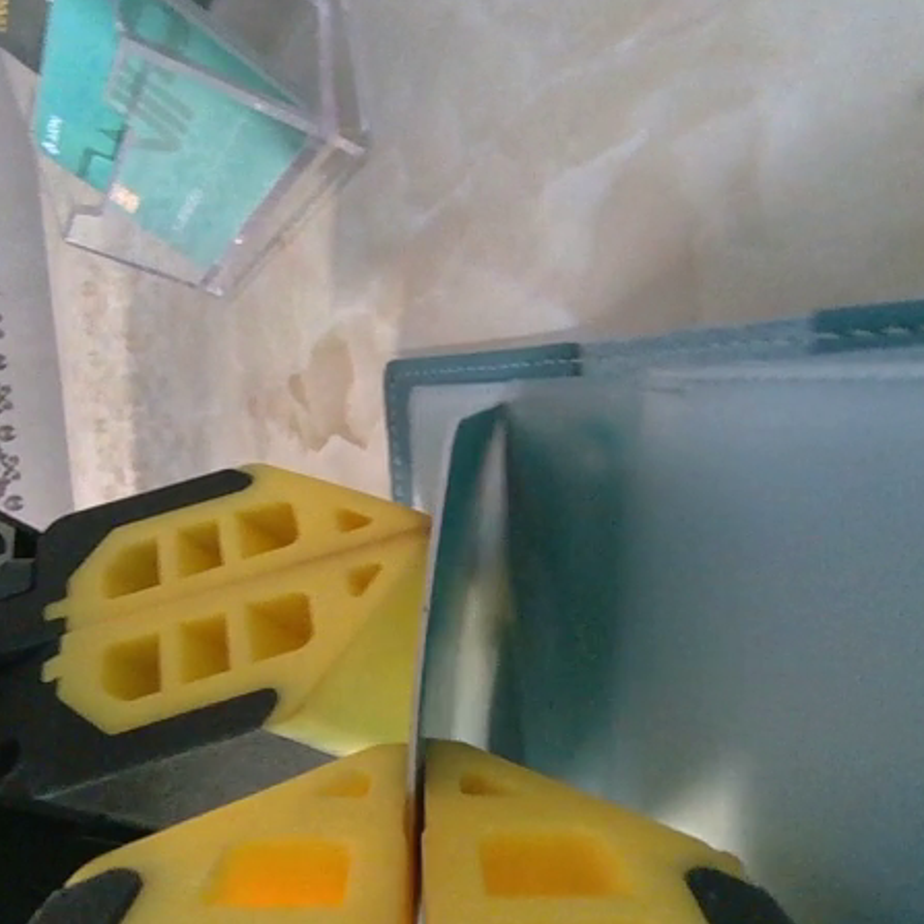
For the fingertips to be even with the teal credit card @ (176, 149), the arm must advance 5.0 in.
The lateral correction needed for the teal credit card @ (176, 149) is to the left.
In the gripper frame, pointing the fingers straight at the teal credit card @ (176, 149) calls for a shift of 2.1 in to the left and 2.4 in up.
